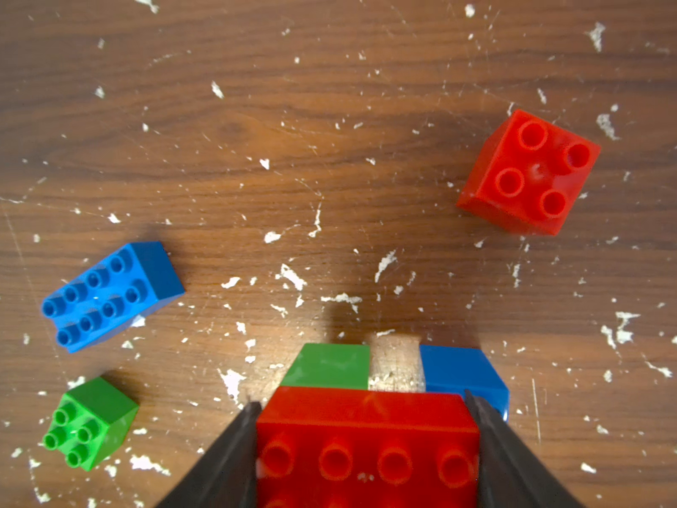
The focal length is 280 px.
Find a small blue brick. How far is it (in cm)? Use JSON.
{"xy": [133, 282], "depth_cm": 14.5}
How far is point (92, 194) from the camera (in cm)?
16.6
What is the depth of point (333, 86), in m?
0.143
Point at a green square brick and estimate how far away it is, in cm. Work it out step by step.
Location: (93, 417)
Edge pixels: (59, 403), (119, 446)
Size in the image = √((119 - 59)² + (446 - 403)²) = 74 px
True size ≈ 4.0 cm
Depth = focal length · true size / size in the image = 280 · 4.0 / 74 = 15.1 cm
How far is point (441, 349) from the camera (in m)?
0.142
